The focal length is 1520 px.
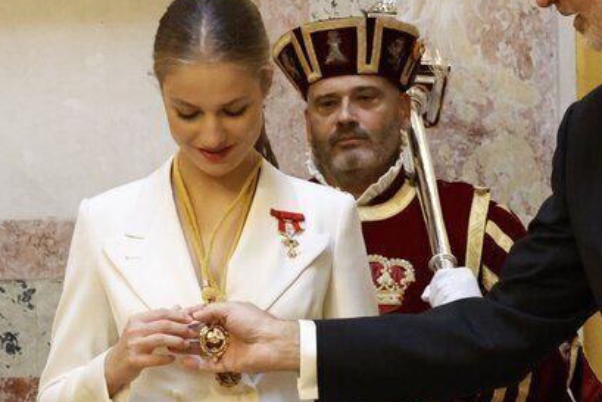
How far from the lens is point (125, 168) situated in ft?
14.5

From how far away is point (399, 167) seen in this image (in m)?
3.97

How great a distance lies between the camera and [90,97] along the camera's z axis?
4422 millimetres

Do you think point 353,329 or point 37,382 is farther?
point 37,382

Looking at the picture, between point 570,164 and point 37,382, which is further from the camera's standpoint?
point 37,382

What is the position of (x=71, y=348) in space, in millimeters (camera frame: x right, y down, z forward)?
(-409, 262, 2685)

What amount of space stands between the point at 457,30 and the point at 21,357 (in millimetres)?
1558

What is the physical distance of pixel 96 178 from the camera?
4.42m

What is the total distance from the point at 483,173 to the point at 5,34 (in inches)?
57.5

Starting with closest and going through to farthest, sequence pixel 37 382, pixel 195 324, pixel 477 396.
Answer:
pixel 195 324
pixel 477 396
pixel 37 382

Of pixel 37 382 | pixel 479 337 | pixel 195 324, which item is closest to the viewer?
pixel 195 324

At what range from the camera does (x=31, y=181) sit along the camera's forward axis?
14.5 ft

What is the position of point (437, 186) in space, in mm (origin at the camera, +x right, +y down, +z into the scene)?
(353, -38, 3936)

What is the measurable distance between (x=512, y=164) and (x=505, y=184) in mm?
64

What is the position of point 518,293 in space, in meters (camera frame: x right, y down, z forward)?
(0.42, 0.18, 2.98)

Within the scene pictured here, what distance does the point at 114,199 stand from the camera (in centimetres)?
273

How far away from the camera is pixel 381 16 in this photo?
3.82 metres

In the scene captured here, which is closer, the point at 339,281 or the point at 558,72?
the point at 339,281

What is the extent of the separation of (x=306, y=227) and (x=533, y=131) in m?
1.92

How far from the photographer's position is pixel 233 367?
2524 millimetres

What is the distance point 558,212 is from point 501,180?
1.55 metres

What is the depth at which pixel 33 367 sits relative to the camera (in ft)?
14.4

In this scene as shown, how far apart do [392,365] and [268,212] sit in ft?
1.18
